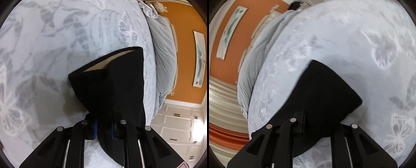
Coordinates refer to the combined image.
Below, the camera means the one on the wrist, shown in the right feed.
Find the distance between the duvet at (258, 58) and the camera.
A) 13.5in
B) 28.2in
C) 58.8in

B) 28.2in

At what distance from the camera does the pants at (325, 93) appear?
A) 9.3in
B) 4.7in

B) 4.7in

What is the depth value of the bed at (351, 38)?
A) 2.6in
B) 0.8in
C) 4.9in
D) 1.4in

C) 4.9in

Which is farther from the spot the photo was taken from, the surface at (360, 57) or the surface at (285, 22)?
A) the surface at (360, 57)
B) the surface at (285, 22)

B) the surface at (285, 22)

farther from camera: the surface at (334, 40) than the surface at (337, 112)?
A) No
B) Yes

B) Yes

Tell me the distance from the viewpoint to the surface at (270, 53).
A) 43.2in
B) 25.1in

B) 25.1in

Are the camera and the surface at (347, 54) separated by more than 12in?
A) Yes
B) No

B) No

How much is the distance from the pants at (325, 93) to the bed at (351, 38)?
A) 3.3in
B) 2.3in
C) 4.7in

C) 4.7in

